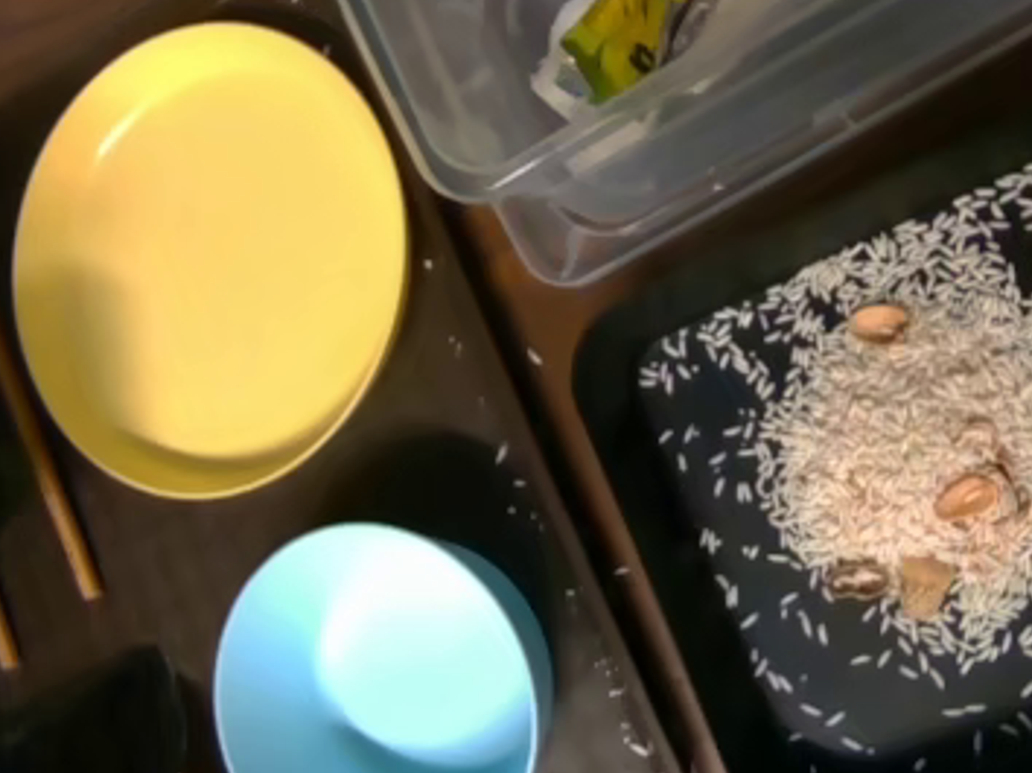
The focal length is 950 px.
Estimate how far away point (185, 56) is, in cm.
37.8
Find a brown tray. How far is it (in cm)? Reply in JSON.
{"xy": [432, 465], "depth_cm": 35.3}
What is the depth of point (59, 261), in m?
0.398
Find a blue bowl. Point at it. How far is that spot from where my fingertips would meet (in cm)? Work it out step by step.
Where the fingertips would meet: at (613, 731), depth: about 9.5 cm
Blue bowl: at (380, 660), depth: about 35.4 cm
Forward = object depth - fingertip depth = 35.4 - 9.5 = 25.9 cm
Right of the fingertips: about -8.8 cm
Down from the fingertips: about 6.9 cm
Distance = sqrt(forward^2 + right^2 + down^2) = sqrt(25.9^2 + (-8.8)^2 + 6.9^2) = 28.2 cm
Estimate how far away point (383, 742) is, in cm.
35.3
